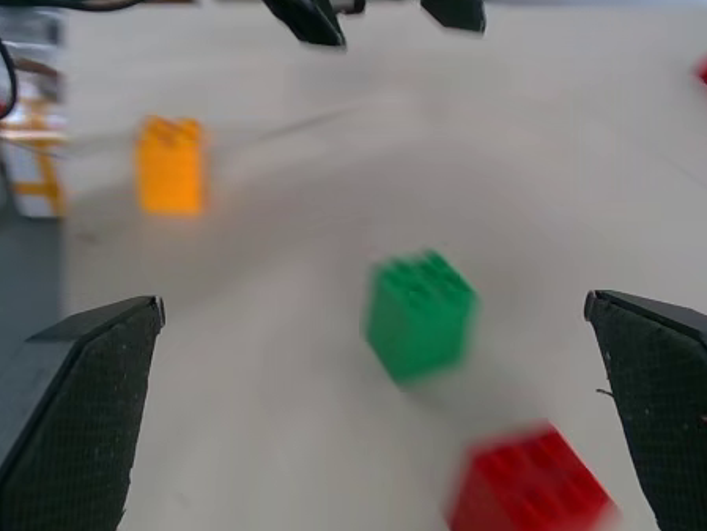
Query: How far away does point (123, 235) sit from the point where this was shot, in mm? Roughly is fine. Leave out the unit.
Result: 309
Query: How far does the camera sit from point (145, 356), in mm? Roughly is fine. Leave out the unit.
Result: 93
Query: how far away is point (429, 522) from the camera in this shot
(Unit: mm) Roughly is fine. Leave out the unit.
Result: 200
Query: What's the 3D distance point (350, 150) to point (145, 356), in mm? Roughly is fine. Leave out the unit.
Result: 319
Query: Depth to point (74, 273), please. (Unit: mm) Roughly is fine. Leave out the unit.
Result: 281
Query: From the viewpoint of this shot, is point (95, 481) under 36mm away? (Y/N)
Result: N
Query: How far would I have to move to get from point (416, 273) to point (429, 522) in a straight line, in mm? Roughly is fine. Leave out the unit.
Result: 92
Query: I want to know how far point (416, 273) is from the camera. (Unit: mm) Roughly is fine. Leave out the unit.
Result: 245
